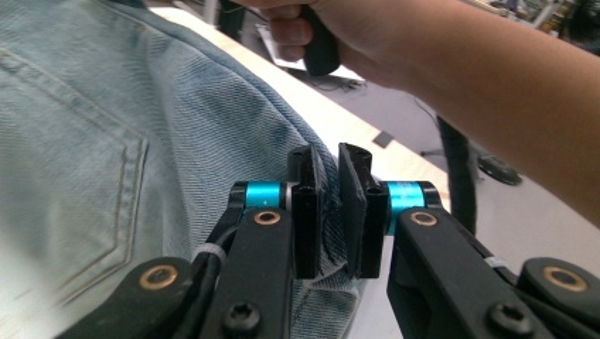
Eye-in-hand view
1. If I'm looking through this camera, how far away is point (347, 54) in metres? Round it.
0.18
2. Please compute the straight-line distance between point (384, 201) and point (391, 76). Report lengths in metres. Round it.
0.12
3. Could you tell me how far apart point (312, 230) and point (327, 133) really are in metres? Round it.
0.32
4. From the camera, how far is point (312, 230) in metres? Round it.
0.08
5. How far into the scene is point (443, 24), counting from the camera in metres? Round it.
0.15
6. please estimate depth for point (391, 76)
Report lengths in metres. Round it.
0.18
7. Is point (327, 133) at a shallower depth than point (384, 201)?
no
